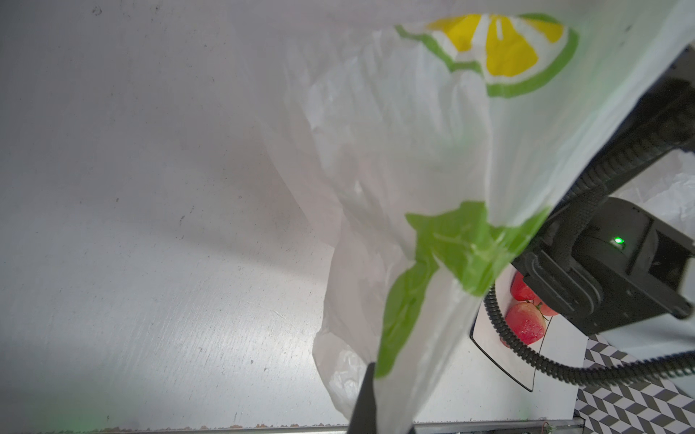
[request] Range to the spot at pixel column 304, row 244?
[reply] 9.4 inches
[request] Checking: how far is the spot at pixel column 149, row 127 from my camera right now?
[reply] 7.1 inches
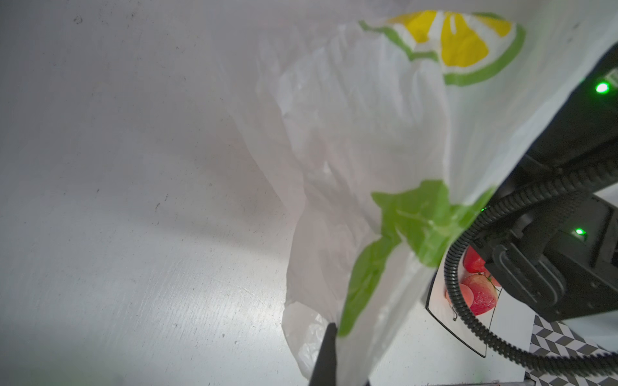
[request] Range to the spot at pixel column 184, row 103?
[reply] 8.1 inches
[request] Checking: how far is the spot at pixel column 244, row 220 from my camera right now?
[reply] 8.8 inches
